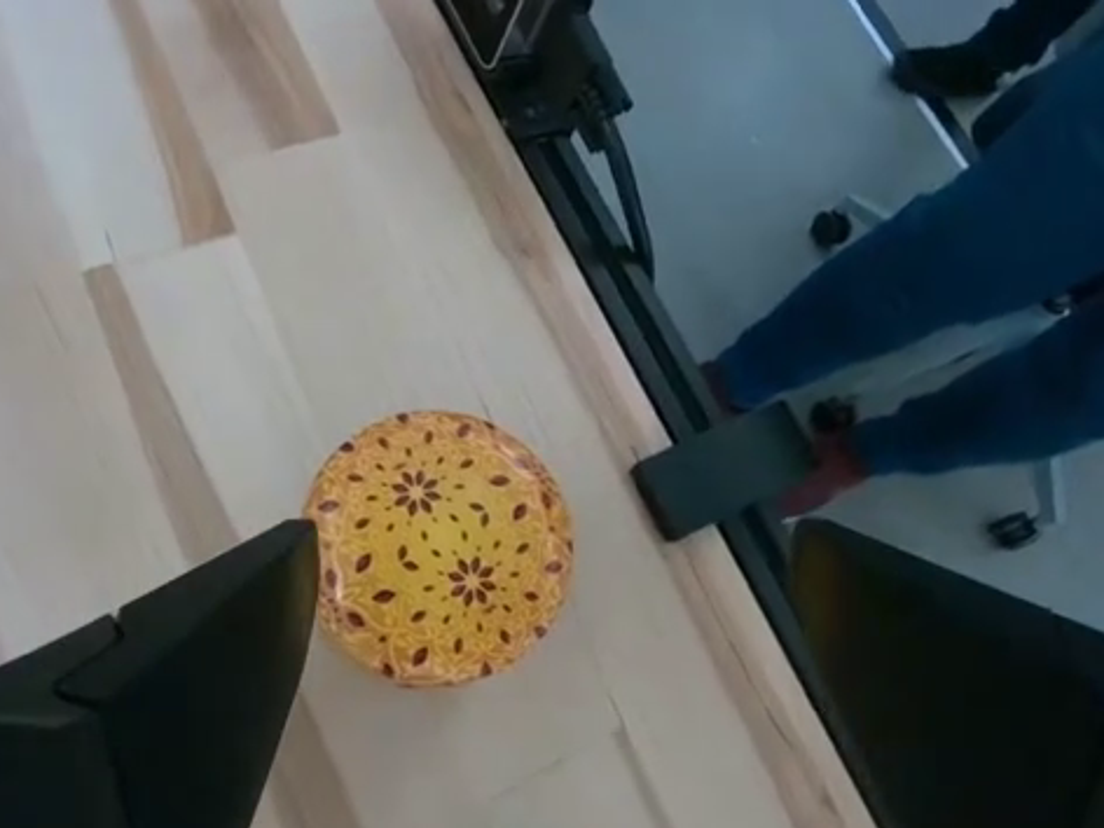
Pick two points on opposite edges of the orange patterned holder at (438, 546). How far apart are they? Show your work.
Actual span ≈ 6.2 cm
Edges: (422, 412), (462, 682)
Span in the image = √((462 - 422)² + (682 - 412)²) = 273 px
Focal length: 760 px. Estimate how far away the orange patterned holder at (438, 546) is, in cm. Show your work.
Distance = focal length · actual span / span in the image = 760 · 6.2 / 273 = 17.3 cm
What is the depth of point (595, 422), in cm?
23.5
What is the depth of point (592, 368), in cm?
24.2
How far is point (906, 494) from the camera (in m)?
1.284
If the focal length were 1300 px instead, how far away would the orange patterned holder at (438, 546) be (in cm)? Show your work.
Distance = focal length · actual span / span in the image = 1300 · 6.2 / 273 = 29.5 cm
